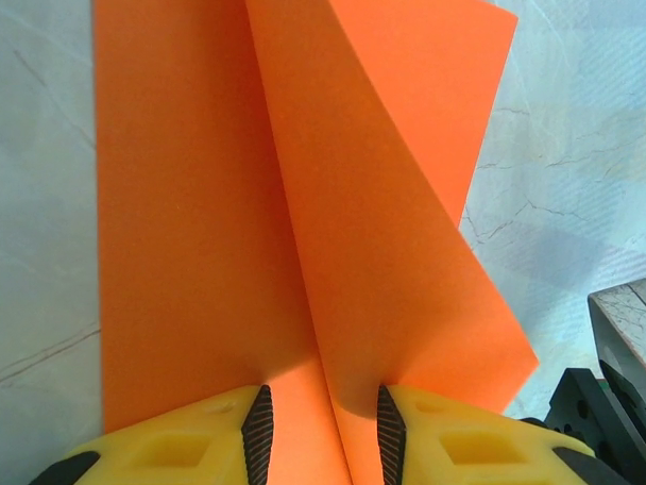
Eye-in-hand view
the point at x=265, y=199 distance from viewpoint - 7.6 cm
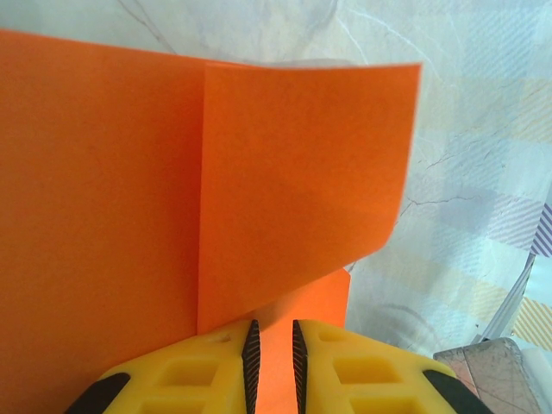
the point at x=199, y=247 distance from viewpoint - 7.4 cm
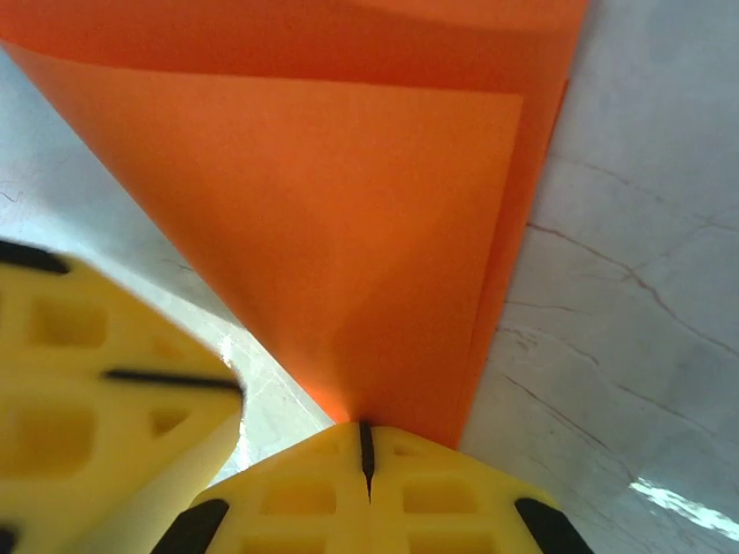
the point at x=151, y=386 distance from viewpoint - 6.7 cm
